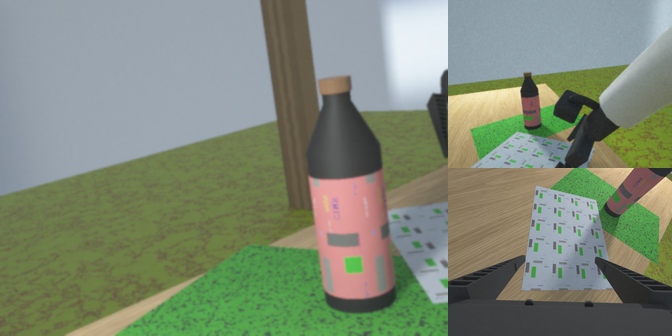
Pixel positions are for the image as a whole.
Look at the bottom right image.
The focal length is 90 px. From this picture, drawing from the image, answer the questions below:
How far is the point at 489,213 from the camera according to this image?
21.2cm

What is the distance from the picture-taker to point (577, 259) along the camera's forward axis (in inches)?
8.79

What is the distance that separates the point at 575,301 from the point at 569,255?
99mm

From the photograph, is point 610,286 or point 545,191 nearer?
point 610,286

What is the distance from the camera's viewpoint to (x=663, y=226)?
0.378 meters

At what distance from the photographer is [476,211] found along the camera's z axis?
0.206 m

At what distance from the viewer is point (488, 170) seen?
25.8 centimetres

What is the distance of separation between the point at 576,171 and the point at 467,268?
471mm

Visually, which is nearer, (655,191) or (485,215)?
(485,215)

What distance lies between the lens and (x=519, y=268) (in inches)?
7.25

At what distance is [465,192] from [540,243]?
0.215 m

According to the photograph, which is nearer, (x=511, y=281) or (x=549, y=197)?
(x=511, y=281)

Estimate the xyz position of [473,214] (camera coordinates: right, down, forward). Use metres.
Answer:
(-0.190, -0.082, 0.202)

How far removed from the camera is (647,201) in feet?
1.384

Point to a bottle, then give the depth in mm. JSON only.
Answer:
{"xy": [634, 189], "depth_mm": 236}

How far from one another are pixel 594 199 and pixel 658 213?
0.320 m

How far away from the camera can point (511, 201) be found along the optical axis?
23.8cm

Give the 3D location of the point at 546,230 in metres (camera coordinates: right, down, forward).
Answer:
(-0.035, -0.055, 0.232)
